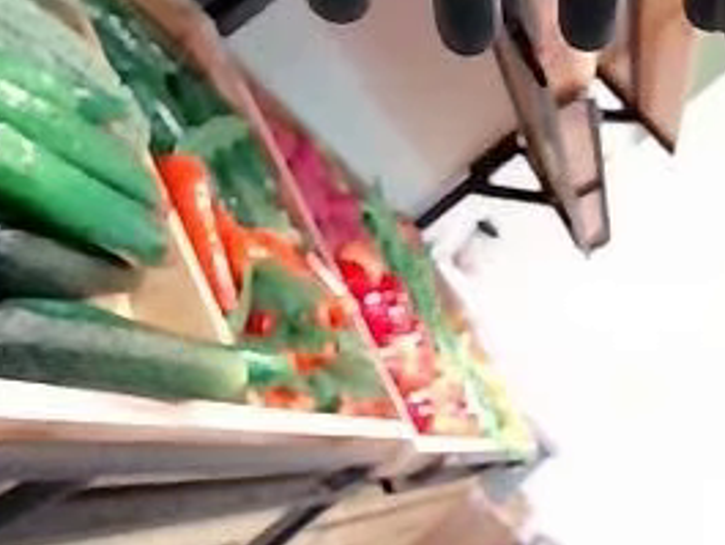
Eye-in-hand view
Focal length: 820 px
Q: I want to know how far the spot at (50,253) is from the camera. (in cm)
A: 41.8 cm.
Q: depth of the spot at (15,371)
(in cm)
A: 37.1 cm.
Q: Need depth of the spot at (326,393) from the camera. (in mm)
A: 806 mm.
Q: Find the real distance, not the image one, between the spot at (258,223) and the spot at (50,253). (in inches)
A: 15.8 in.
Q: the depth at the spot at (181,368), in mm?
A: 472 mm.
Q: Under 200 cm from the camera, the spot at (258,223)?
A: Yes.
